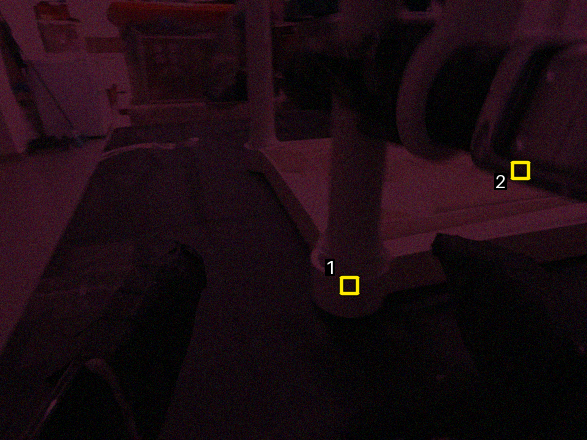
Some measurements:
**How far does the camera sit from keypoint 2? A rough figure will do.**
About 0.12 m

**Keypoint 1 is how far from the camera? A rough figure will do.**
About 0.24 m

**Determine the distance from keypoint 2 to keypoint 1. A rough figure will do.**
About 0.14 m

